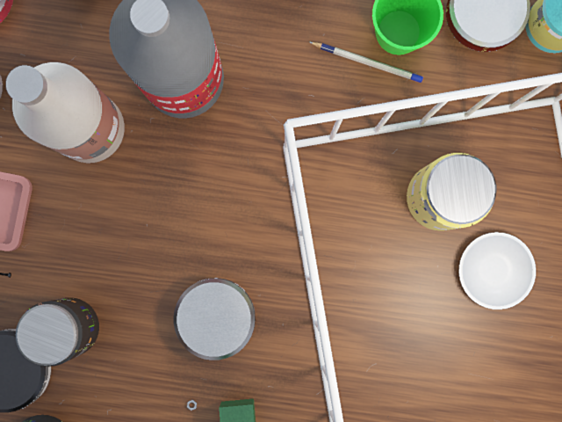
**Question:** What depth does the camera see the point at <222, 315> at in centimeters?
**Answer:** 114.5 centimetres

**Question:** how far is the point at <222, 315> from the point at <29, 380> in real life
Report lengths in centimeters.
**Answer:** 21.1 centimetres

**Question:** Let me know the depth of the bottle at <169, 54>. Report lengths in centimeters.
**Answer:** 92.4 centimetres

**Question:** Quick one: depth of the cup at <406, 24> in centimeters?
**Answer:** 118.9 centimetres

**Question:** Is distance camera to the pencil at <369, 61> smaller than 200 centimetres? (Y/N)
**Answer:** Y

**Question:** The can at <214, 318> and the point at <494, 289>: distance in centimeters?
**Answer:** 30.1 centimetres

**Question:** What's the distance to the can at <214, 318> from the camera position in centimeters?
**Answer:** 114.5 centimetres

